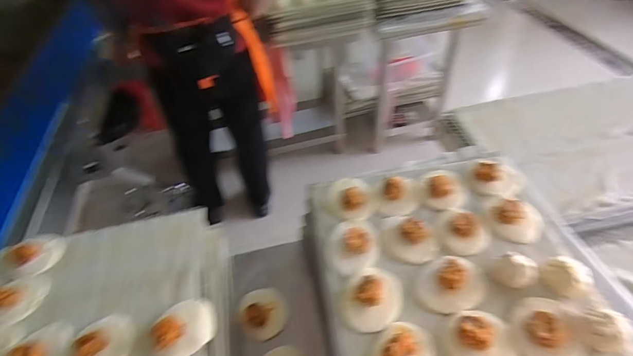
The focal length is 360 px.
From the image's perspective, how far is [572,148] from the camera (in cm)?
85.2

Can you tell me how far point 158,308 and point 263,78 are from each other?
98.7cm

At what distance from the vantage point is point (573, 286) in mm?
526

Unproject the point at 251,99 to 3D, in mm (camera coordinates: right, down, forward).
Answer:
(-252, -304, 1392)

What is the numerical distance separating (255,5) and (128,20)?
0.406m

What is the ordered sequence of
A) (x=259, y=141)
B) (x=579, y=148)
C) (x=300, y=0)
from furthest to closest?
(x=259, y=141) > (x=300, y=0) > (x=579, y=148)

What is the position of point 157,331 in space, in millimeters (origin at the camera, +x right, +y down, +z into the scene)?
(-238, 229, 536)

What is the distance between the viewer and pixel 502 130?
895mm

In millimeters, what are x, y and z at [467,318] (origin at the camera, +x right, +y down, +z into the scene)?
(209, 195, 499)

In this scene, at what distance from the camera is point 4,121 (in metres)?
0.951

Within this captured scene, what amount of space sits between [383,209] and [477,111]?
1.545ft

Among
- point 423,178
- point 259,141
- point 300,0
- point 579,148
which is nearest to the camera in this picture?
point 423,178

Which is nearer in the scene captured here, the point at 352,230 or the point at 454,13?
the point at 352,230

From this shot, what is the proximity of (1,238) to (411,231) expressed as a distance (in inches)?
34.17

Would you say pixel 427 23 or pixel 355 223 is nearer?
pixel 355 223

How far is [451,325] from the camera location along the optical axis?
50.7cm

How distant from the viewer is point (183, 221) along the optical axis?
719mm

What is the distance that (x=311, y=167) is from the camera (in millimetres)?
1977

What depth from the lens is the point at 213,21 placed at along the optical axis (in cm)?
109.5

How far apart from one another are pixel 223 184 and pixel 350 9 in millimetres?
951

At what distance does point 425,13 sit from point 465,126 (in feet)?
2.560

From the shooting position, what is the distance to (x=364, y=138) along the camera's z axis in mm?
1986

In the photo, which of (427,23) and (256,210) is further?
(256,210)
